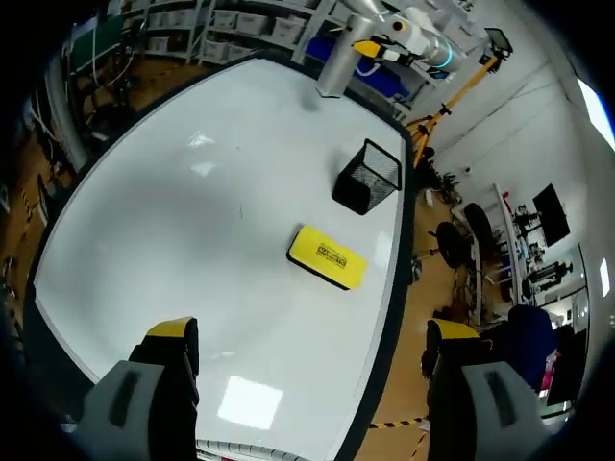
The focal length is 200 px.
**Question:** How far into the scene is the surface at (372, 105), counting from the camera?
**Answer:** It's 60.1 cm away.

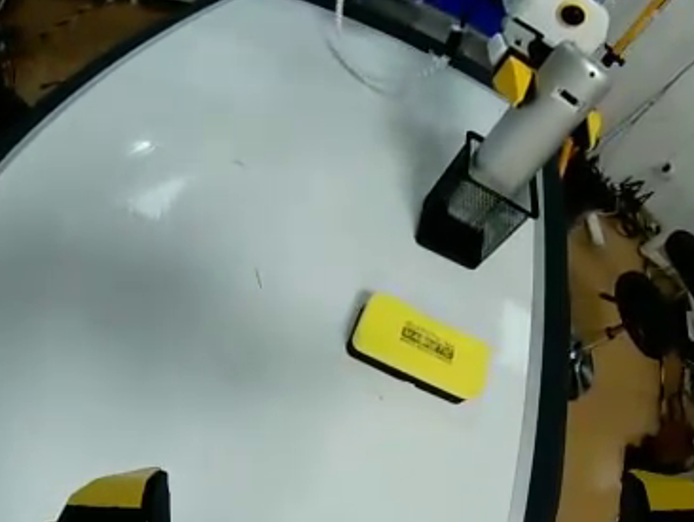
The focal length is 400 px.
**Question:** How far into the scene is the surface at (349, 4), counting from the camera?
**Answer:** It's 67.2 cm away.

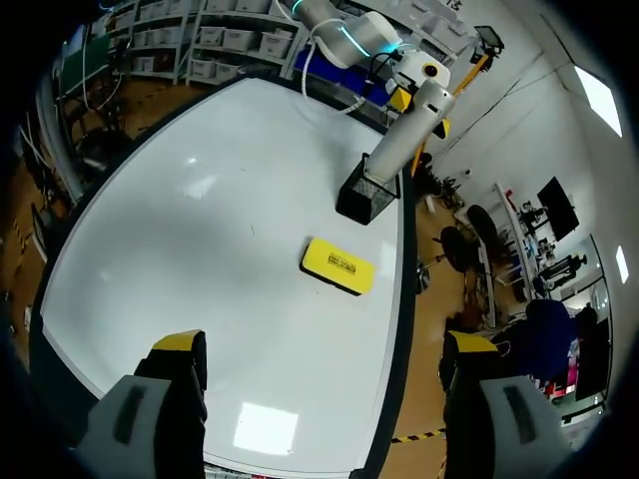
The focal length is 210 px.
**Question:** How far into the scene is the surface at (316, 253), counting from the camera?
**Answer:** It's 30.3 cm away.

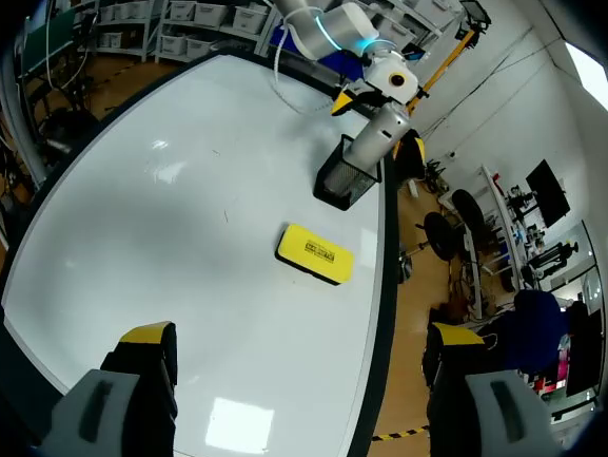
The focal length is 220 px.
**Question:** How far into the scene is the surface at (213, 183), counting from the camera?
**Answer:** It's 31.6 cm away.

